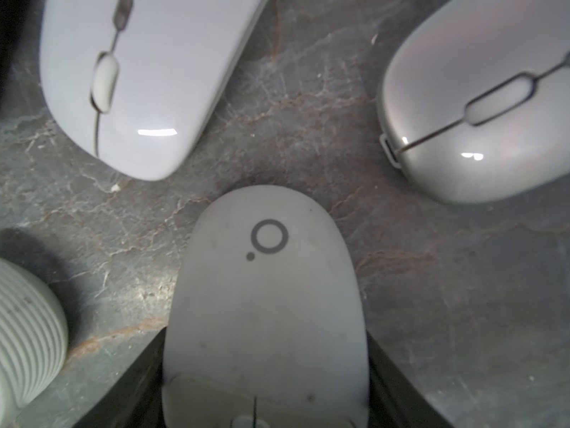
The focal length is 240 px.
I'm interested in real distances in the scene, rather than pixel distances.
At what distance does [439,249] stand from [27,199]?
17.0 centimetres

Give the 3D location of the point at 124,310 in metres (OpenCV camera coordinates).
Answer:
(-0.071, 0.039, 0.099)

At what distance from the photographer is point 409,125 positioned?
8.0 centimetres

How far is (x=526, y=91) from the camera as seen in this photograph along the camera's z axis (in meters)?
0.075

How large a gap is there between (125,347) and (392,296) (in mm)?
117

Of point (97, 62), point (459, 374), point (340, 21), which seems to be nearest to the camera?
point (97, 62)

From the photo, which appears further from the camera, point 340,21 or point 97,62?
point 340,21

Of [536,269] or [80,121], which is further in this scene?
[536,269]

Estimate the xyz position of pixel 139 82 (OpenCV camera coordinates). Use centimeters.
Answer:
(-4.3, -3.7, 6.6)

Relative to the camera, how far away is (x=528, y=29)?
0.073 m

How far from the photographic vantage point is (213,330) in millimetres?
66

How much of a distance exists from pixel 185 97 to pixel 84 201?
0.064 m

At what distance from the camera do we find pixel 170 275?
97 millimetres

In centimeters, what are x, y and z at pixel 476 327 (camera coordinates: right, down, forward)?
(7.6, 4.2, 10.6)

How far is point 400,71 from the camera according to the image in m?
0.078

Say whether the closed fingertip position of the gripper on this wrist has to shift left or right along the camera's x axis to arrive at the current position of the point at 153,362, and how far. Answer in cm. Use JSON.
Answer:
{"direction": "left", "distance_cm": 3.2}

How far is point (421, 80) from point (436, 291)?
0.073 meters

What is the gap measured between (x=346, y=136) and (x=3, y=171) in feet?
0.463

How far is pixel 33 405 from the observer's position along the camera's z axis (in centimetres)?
10.5

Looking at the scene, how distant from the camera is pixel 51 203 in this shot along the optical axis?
0.090m

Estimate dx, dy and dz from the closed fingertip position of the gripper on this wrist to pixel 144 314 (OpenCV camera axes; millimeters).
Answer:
(-52, -7, 4)

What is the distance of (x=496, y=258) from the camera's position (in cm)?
10.2

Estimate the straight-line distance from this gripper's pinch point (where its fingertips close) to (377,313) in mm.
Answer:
49

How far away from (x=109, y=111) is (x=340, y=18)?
0.083 m

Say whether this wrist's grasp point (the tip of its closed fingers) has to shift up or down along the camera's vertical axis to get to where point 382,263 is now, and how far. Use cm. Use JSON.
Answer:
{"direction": "up", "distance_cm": 3.0}

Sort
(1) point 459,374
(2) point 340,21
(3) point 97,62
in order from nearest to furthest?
1. (3) point 97,62
2. (2) point 340,21
3. (1) point 459,374

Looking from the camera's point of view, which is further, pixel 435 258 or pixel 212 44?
pixel 435 258
